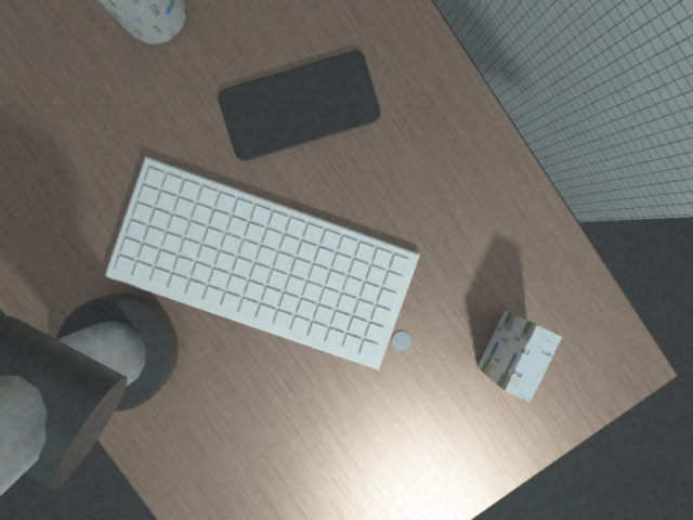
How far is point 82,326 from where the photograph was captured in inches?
22.46

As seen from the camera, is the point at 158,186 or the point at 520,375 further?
the point at 158,186

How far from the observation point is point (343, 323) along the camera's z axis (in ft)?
1.966

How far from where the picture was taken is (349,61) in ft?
1.955

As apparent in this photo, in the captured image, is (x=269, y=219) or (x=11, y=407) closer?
(x=11, y=407)

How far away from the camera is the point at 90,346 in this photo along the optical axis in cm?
47.5

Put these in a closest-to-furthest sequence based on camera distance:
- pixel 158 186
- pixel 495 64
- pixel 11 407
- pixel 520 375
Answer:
pixel 11 407 < pixel 520 375 < pixel 158 186 < pixel 495 64

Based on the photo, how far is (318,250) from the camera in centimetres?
59.8

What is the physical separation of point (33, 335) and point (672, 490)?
1.722m

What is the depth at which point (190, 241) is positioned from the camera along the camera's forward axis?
591 millimetres

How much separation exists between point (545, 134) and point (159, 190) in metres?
1.077

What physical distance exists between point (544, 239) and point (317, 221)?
0.805 feet

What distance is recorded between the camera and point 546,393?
629 mm

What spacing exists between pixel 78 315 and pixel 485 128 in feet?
1.509

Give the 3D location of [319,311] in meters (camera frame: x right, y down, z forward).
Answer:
(-0.028, 0.053, 0.598)

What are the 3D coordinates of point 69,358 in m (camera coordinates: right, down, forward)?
(-0.197, 0.070, 0.410)

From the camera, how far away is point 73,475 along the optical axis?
4.957 ft

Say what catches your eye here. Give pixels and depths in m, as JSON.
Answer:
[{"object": "box", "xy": [519, 355], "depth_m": 0.535}, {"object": "coin", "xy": [401, 340], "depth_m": 0.618}, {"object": "keyboard", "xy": [261, 263], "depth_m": 0.596}, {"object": "phone", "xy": [299, 105], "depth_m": 0.596}]
